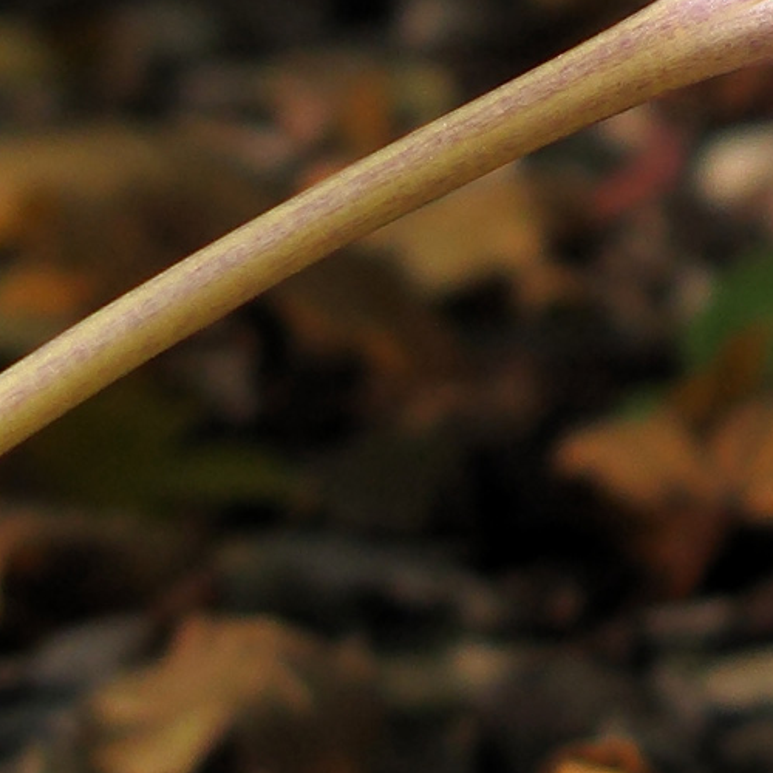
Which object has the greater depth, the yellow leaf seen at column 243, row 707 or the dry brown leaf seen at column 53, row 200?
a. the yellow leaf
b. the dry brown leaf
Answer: b. the dry brown leaf
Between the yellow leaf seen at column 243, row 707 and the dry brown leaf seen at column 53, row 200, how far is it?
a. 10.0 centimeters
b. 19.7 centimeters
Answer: a. 10.0 centimeters
